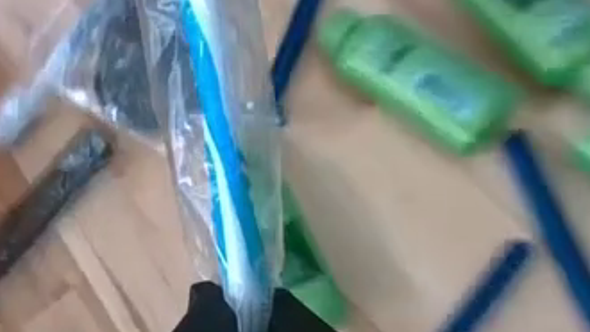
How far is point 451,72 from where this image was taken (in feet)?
0.94

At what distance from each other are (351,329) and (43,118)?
222 millimetres

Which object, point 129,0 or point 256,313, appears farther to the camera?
point 129,0

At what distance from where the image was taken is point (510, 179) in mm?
289

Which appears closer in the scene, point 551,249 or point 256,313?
point 256,313

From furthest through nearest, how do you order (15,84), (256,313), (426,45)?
(15,84)
(426,45)
(256,313)

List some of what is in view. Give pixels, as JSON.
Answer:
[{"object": "clear-wrapped toothbrush", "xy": [208, 132]}]

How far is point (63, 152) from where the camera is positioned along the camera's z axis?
32.8 centimetres

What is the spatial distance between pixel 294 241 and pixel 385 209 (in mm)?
54

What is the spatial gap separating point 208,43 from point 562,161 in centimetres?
23.4

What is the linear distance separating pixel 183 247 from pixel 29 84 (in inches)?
6.14

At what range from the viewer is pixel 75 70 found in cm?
34.9

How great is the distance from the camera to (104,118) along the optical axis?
0.34 meters

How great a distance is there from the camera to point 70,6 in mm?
380

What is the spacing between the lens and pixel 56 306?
28.6cm

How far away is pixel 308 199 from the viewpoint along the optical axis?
29.6 cm

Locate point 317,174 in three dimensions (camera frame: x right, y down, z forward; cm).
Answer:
(1.0, 0.5, 30.2)

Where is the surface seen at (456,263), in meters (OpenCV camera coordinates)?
(0.071, 0.045, 0.273)
